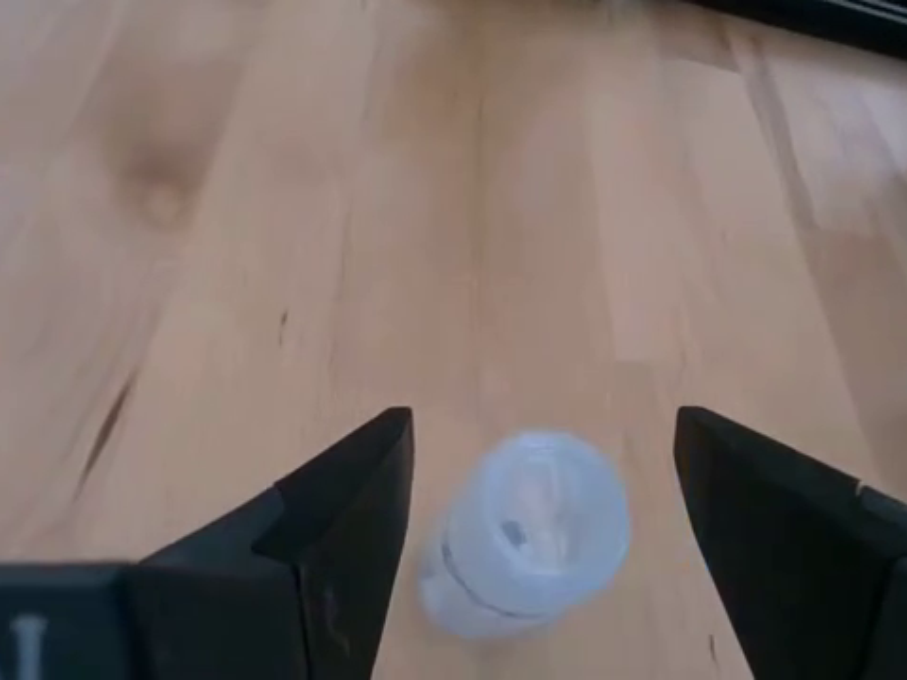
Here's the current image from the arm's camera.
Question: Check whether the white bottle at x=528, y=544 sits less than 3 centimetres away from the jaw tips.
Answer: Yes

